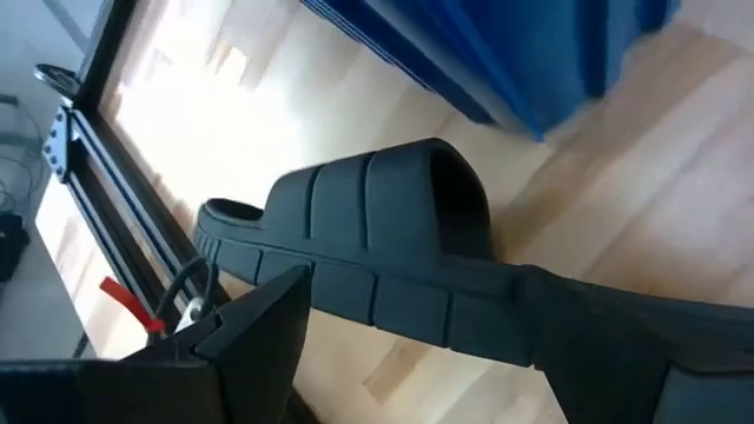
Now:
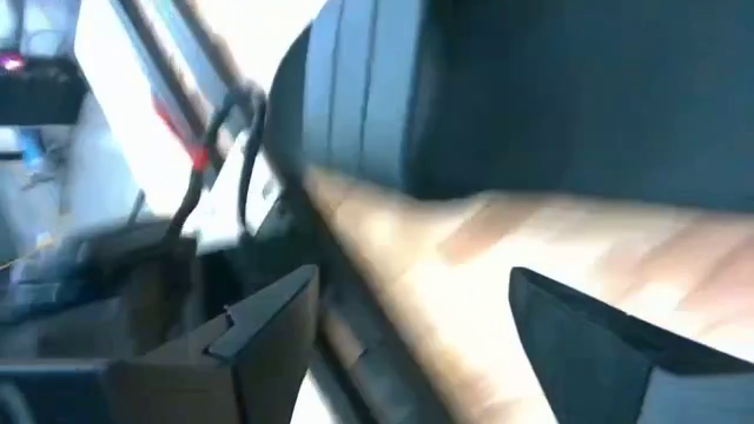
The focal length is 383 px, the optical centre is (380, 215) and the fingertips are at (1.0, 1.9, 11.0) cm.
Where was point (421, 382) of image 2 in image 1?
out of view
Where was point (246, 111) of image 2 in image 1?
[198, 282]
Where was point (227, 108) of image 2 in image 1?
[182, 280]
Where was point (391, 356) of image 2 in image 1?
out of view
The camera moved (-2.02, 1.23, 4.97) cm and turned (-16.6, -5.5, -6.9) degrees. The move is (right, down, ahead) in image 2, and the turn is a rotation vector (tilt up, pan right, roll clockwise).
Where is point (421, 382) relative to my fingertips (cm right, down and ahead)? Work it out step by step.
Match in image 1: out of view, so can't triangulate
Depth ≈ 18.3 cm
Right of the camera = (x − centre x) × depth ÷ focal length = (421 − 380) × 18.3 ÷ 383 = 2.0 cm
Down from the camera = (y − centre y) × depth ÷ focal length = (382 − 215) × 18.3 ÷ 383 = 8.0 cm
From the fingertips = (right, down, depth) − fingertips = (2.0, 8.0, 18.3) − (1.0, 1.9, 11.0) = (1.0, 6.1, 7.3) cm
Between the fingers? no
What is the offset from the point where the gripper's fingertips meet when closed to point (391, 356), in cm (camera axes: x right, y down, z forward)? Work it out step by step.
Match in image 1: out of view, so can't triangulate
Depth ≈ 19.0 cm
Right of the camera = (x − centre x) × depth ÷ focal length = (391 − 380) × 19.0 ÷ 383 = 0.5 cm
Down from the camera = (y − centre y) × depth ÷ focal length = (356 − 215) × 19.0 ÷ 383 = 7.0 cm
From the fingertips = (right, down, depth) − fingertips = (0.5, 7.0, 19.0) − (1.0, 1.9, 11.0) = (-0.5, 5.1, 8.0) cm
Between the fingers? no
